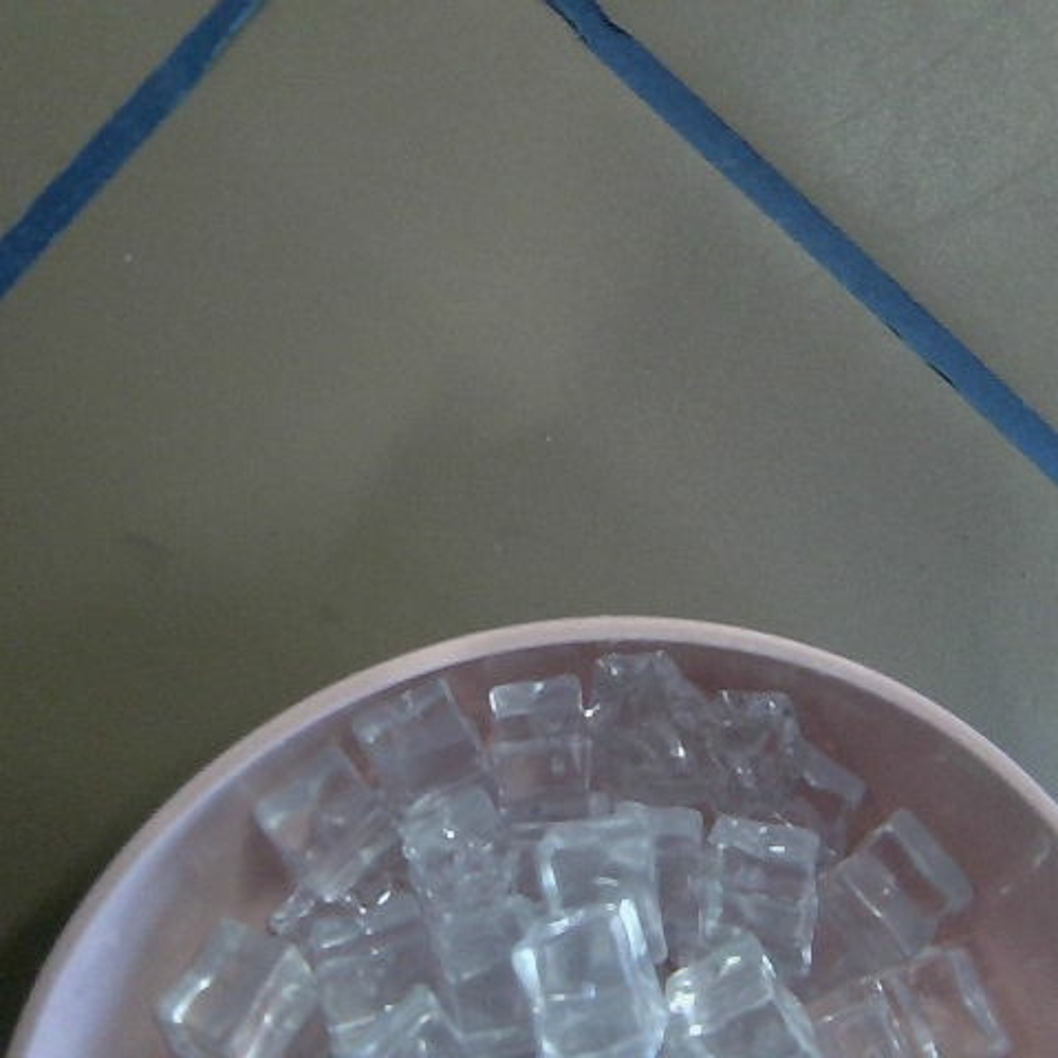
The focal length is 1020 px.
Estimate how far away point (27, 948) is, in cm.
25.7
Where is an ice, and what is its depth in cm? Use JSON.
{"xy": [587, 975], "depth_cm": 20.2}
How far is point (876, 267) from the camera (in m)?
0.265
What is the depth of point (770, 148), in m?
0.262
